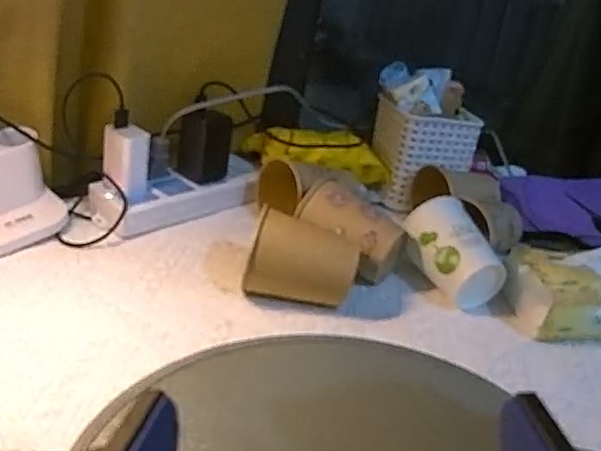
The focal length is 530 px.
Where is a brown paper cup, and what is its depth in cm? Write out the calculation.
Location: (302, 262)
Edges: (252, 248), (353, 278)
Size in pixels = sqrt((353 - 252)**2 + (278 - 248)**2) = 105 px
Real size ~ 7.8 cm
Distance = focal length * real size / size in pixels = 530 * 7.8 / 105 = 39.4 cm
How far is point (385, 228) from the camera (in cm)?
43.7
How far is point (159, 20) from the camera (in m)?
0.423
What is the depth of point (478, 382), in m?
0.364
